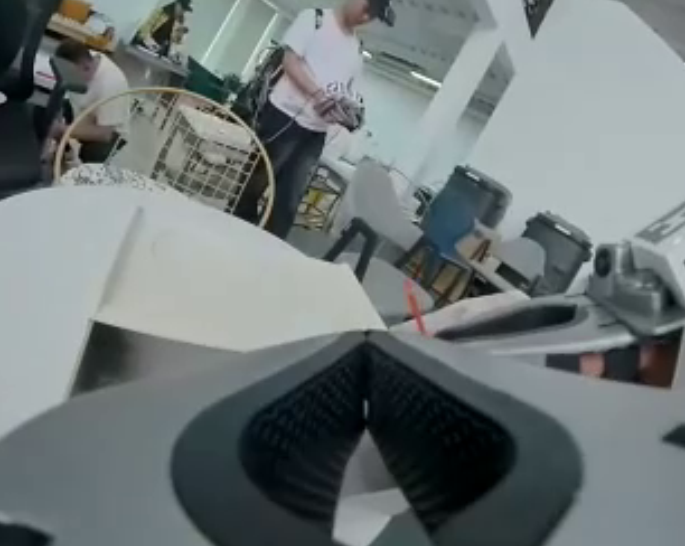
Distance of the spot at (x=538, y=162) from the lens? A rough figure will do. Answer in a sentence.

The spot at (x=538, y=162) has a depth from the camera of 3.0 m.

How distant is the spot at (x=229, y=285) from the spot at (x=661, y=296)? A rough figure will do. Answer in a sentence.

The distance separating the spot at (x=661, y=296) and the spot at (x=229, y=285) is roughly 0.3 m.

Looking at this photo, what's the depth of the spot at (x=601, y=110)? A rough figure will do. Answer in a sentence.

From the viewpoint of this photo, the spot at (x=601, y=110) is 2.6 m away.

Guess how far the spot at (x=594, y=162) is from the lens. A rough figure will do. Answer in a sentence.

The spot at (x=594, y=162) has a depth from the camera of 2.7 m.

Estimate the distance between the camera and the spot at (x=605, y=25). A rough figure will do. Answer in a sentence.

Measured from the camera, the spot at (x=605, y=25) is 2.4 m away.

